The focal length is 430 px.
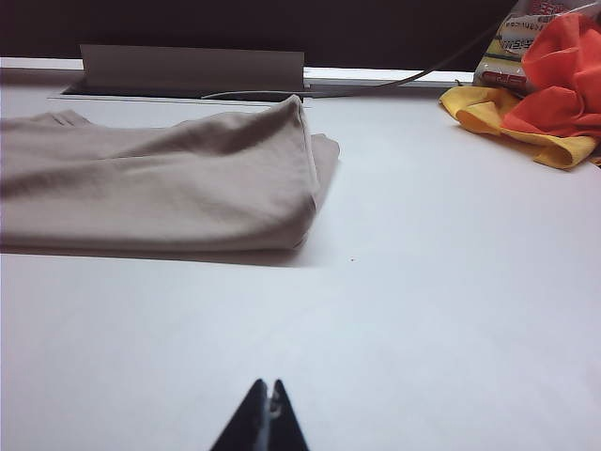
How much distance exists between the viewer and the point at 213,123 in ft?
1.491

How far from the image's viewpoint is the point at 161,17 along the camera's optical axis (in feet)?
2.281

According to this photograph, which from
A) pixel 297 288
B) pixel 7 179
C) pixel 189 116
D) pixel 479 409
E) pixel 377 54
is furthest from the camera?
pixel 377 54

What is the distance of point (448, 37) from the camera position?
727 millimetres

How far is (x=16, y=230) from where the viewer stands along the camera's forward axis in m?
0.359

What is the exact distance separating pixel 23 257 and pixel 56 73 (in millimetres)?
546

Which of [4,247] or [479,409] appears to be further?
[4,247]

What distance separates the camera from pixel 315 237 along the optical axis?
369 mm

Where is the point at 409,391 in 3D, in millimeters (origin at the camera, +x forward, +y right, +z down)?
(247, 60, 96)

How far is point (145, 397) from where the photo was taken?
0.238 m

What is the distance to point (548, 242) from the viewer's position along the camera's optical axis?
37.7 cm

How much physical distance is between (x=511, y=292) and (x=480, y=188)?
0.166m

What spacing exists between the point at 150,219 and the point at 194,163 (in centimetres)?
8.8

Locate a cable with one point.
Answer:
(398, 83)

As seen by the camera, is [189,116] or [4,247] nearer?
[4,247]

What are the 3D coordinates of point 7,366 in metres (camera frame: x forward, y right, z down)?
(0.250, -0.175, 0.084)

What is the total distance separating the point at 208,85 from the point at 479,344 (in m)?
0.608

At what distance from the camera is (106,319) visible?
284mm
